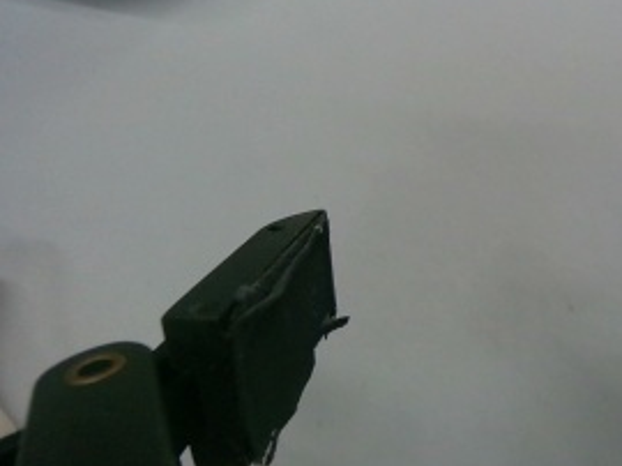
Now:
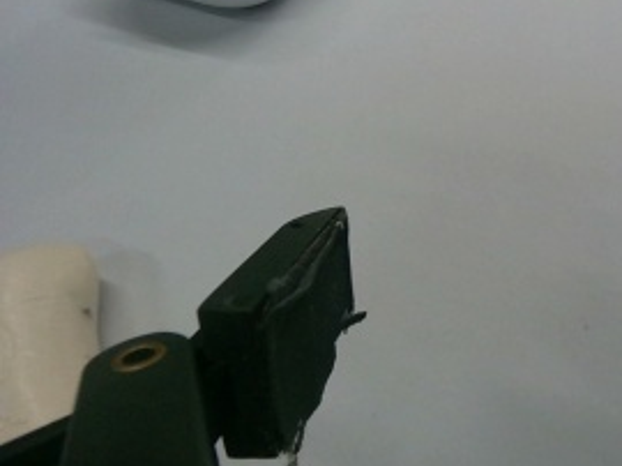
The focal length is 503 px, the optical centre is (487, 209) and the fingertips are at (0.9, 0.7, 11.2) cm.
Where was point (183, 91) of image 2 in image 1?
[102, 55]
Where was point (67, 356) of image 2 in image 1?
out of view
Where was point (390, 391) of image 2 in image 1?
[358, 390]
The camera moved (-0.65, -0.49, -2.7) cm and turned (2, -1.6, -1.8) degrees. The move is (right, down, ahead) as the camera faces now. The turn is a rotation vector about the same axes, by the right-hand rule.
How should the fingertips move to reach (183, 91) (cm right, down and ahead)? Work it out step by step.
In image 1: (102, 55)
Lens distortion: small
With the camera's turn undone = (102, 55) rotated by (-2, 1.6, 1.8) degrees = (132, 66)
Parallax in x = 132 − 183 = -51 px
Pixels from centre = 132 − 487 = -355 px
Depth = (focal length × move right − pixels from centre × move ahead) ÷ parallax = (503 × (-0.65) − (-355) × (-2.7)) ÷ (-51) = (-326.95 − 958.5) ÷ (-51) = -1285.45 ÷ (-51) = 25.2 cm
Right of the camera ≈ -15.4 cm
Down from the camera ≈ -6.0 cm
Offset = (right, down, depth) − fingertips = (-15.4, -6.0, 25.2) − (0.9, 0.7, 11.2) = (-16.3, -6.7, 14.0) cm
Between the fingers? no
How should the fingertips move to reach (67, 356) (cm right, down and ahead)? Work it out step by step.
In image 1: out of view, so can't triangulate
Estimated depth ≈ 14.3 cm
Right of the camera ≈ -12.1 cm
Down from the camera ≈ 4.2 cm
Offset = (right, down, depth) − fingertips = (-12.1, 4.2, 14.3) − (0.9, 0.7, 11.2) = (-13.0, 3.5, 3.1) cm
Between the fingers? no
